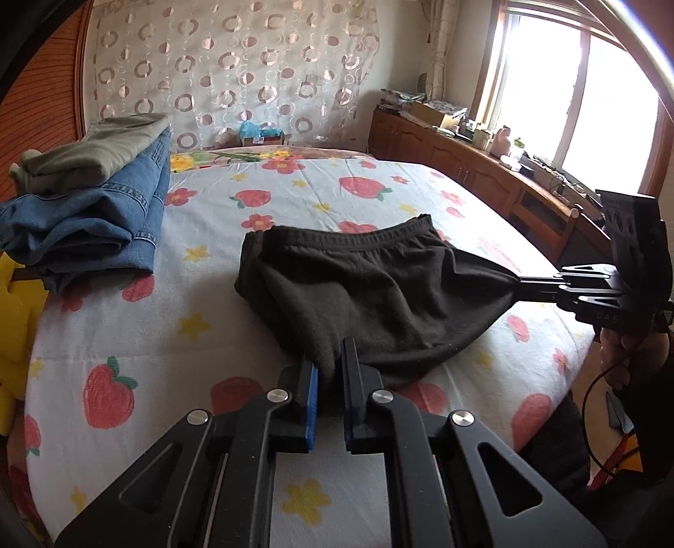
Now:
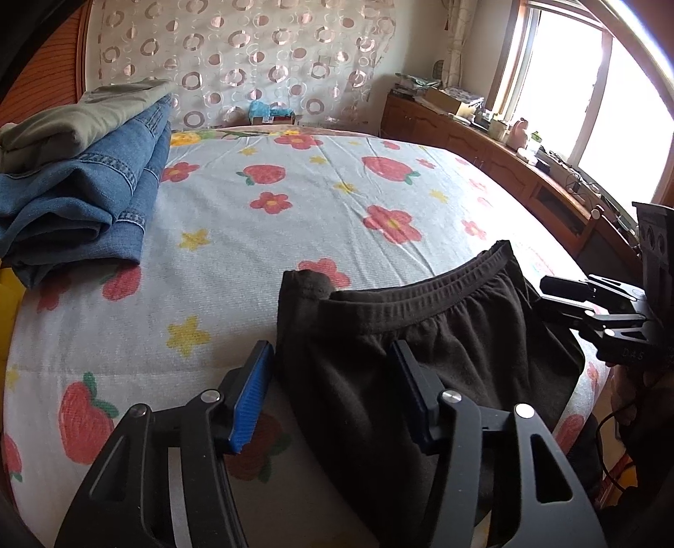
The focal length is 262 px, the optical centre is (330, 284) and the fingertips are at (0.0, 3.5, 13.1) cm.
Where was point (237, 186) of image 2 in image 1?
[230, 209]
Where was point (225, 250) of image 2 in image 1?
[222, 261]
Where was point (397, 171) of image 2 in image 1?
[370, 189]
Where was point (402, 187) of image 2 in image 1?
[374, 203]
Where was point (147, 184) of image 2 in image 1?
[155, 208]
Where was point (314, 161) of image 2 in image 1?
[295, 184]
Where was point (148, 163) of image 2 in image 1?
[155, 190]
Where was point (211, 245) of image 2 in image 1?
[210, 258]
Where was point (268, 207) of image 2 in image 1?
[256, 226]
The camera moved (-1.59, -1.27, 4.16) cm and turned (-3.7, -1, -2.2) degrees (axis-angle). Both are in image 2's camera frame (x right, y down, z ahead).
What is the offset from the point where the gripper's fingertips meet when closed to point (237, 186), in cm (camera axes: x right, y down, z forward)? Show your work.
Match in image 1: (230, 209)
Lens distortion: small
Without the rotation = (230, 209) rotated by (3.7, 1, 2.2) degrees = (236, 187)
Disparity in x = 236 - 237 = -1 px, too small to triangulate
Depth by eye ≈ 22.2 cm
Right of the camera ≈ -8.7 cm
Down from the camera ≈ -9.2 cm
From the fingertips = (right, down, depth) - fingertips = (-8.7, -9.2, 22.2) - (0.0, 3.5, 13.1) = (-8.7, -12.7, 9.1) cm
If I closed now, would that point be between the fingertips? no
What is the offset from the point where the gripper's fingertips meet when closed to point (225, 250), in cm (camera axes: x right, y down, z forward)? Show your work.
Match in image 1: (222, 261)
Lens distortion: too large to triangulate
Depth by eye ≈ 16.7 cm
Right of the camera ≈ -7.2 cm
Down from the camera ≈ -2.4 cm
From the fingertips = (right, down, depth) - fingertips = (-7.2, -2.4, 16.7) - (0.0, 3.5, 13.1) = (-7.2, -5.9, 3.6) cm
If I closed now, would that point be between the fingertips? no
